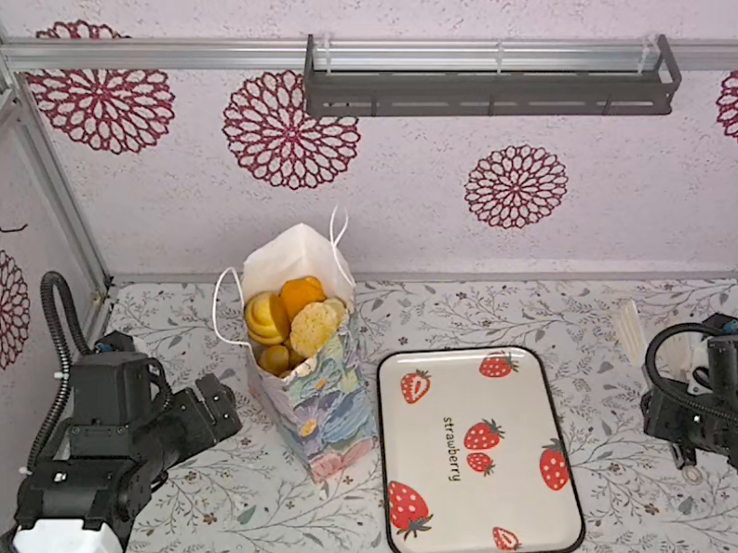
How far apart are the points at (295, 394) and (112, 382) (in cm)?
26.0
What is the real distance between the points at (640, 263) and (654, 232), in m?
0.07
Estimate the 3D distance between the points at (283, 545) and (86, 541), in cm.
46.3
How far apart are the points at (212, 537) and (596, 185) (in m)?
0.81
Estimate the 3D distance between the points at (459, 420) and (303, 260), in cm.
33.4
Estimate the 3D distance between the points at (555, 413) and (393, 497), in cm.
28.0
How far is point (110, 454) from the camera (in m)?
0.57
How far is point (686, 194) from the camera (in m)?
1.16
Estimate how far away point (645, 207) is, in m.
1.18
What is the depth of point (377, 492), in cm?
97.6
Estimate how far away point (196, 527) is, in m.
0.94
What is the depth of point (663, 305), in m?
1.21
